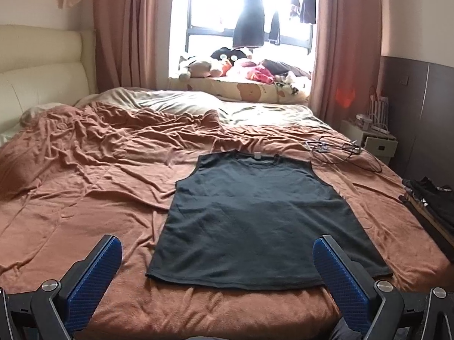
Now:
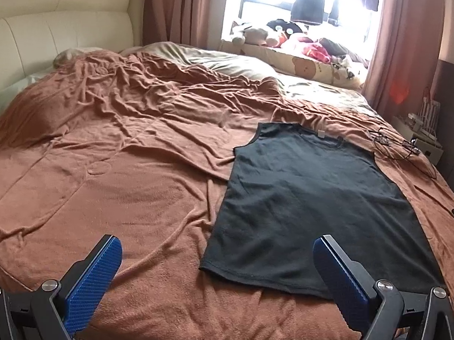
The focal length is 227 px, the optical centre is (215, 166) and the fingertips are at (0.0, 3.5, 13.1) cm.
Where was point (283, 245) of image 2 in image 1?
[213, 253]
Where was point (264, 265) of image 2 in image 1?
[196, 269]
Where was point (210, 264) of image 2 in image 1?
[153, 272]
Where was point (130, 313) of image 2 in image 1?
[100, 310]
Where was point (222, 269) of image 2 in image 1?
[163, 274]
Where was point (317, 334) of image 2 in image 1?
[242, 316]
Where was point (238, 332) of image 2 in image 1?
[176, 317]
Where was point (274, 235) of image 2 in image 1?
[205, 246]
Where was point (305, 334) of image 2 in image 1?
[231, 316]
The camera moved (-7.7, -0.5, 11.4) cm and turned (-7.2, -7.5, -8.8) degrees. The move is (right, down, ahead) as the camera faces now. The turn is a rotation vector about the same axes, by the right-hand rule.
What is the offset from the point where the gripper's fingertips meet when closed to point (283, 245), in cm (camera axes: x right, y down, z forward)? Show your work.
In image 1: (213, 253)
Lens distortion: too large to triangulate
Depth by eye ≈ 33.0 cm
Right of the camera ≈ 10.6 cm
Down from the camera ≈ 12.3 cm
From the fingertips = (right, down, depth) − fingertips = (10.6, 12.3, 33.0) − (0.0, 3.5, 13.1) = (10.6, 8.8, 19.9) cm
Between the fingers? no
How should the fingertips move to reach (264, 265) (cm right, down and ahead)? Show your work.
In image 1: (196, 269)
Lens distortion: too large to triangulate
Depth by eye ≈ 29.4 cm
Right of the camera ≈ 6.9 cm
Down from the camera ≈ 14.0 cm
From the fingertips = (right, down, depth) − fingertips = (6.9, 14.0, 29.4) − (0.0, 3.5, 13.1) = (6.9, 10.5, 16.3) cm
Between the fingers? no
